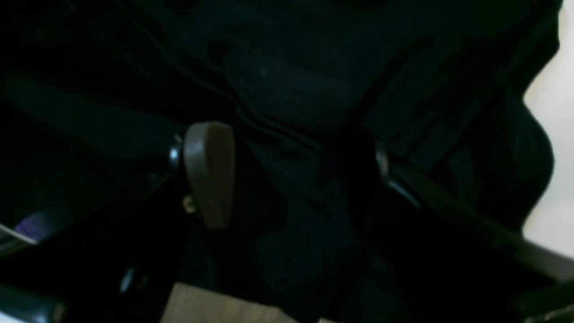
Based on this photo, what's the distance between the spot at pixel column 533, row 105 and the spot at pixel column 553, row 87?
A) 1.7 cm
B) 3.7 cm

A)

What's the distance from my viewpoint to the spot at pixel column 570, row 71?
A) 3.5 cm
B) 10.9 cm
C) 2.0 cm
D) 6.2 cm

B)

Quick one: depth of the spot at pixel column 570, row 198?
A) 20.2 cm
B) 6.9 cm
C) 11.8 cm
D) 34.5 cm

C)

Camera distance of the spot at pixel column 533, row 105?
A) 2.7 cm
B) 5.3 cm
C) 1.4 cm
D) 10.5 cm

D)

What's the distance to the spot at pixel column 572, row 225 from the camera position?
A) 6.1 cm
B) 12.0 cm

B)

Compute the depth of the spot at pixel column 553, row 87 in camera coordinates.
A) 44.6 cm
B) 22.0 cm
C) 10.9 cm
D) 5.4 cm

C)

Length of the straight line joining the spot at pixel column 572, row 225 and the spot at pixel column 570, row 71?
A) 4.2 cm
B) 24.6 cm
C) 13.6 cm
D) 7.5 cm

D)

